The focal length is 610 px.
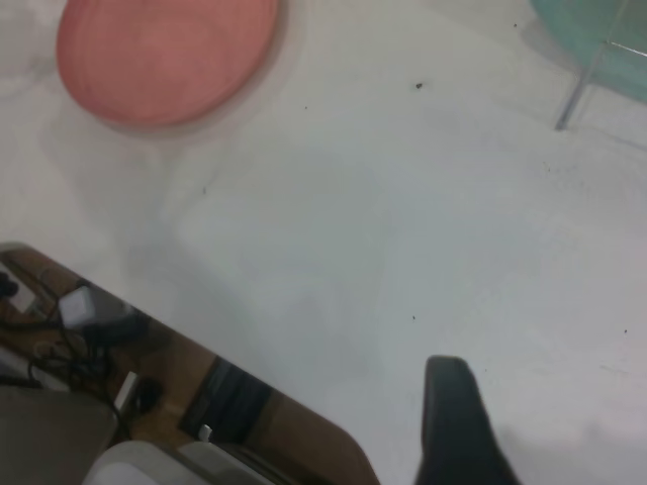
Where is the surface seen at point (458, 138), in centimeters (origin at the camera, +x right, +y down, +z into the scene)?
(9.9, -7.6, 43.4)

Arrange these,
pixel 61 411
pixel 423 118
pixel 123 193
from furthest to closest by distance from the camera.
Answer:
pixel 61 411, pixel 123 193, pixel 423 118

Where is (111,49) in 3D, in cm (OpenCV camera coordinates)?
(-17.5, -16.9, 52.6)

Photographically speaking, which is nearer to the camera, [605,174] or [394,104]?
[605,174]

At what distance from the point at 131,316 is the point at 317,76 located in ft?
3.34

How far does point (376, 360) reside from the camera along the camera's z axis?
1.330ft

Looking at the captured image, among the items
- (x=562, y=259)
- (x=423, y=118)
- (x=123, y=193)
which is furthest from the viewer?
(x=123, y=193)

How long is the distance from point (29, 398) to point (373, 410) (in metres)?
0.88

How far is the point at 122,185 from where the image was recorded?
498mm

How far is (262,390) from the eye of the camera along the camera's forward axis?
1.22 meters

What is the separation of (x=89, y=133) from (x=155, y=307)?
0.556ft

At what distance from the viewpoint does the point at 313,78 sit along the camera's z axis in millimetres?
479

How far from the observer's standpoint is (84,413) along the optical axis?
1.19m

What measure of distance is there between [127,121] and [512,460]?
1.220ft

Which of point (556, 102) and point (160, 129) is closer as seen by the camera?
point (556, 102)

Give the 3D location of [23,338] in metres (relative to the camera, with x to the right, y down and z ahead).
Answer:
(-0.673, 0.210, 1.420)

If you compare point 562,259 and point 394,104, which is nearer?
point 562,259

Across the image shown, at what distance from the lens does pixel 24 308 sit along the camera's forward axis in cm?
144.5

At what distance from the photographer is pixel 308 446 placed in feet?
3.86

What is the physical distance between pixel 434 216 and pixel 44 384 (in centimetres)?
115.4

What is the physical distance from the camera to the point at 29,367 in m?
1.31

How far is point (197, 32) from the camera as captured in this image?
20.00 inches

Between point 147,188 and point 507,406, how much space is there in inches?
12.26
